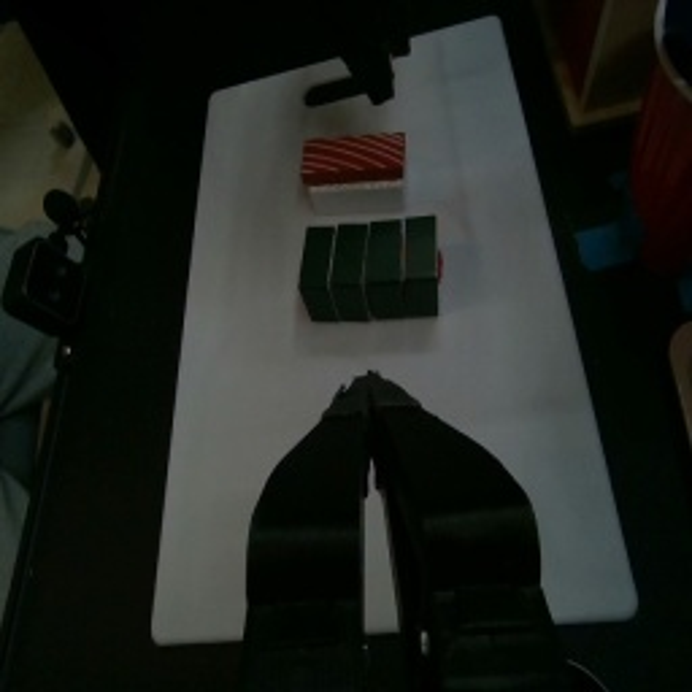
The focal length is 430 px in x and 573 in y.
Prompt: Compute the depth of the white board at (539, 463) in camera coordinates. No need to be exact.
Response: 25 centimeters

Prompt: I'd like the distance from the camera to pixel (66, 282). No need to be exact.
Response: 35 centimeters

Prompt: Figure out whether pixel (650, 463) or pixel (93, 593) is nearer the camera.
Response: pixel (650, 463)

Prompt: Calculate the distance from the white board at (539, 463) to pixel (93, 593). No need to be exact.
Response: 29 centimeters

